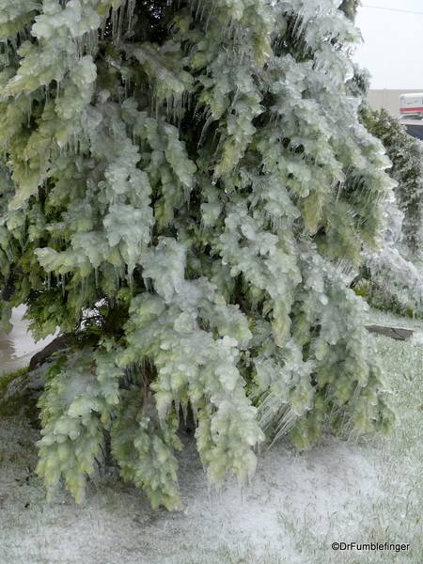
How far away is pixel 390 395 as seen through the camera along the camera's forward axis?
4.63 m

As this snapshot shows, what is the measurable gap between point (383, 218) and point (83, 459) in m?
2.39

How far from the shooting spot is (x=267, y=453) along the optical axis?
12.9 ft

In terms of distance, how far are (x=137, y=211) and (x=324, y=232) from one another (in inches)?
57.1

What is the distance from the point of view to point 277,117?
3.14m

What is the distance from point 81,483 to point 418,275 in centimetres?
687

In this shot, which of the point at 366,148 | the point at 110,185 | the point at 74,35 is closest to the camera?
the point at 74,35

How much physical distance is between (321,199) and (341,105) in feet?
2.56

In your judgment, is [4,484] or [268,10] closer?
[268,10]

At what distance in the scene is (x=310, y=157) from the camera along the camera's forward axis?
9.94 feet

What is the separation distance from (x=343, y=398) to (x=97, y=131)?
90.5 inches

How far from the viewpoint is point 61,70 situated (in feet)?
7.54

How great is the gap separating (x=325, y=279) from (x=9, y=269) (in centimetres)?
210

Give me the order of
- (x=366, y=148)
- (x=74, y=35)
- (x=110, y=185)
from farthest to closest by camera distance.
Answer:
(x=366, y=148) → (x=110, y=185) → (x=74, y=35)

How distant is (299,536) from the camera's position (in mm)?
3107

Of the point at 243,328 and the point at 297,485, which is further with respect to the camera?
the point at 297,485

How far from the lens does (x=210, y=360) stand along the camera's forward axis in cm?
273

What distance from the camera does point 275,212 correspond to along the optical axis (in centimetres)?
306

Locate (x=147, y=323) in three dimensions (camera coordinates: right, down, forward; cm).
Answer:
(-37, 24, 295)

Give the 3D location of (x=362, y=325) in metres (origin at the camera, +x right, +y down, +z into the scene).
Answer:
(1.00, 0.29, 3.42)

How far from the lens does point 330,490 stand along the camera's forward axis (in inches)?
142

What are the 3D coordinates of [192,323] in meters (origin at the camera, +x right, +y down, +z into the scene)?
(-0.11, 0.23, 2.91)

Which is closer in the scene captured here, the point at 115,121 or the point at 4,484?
the point at 115,121
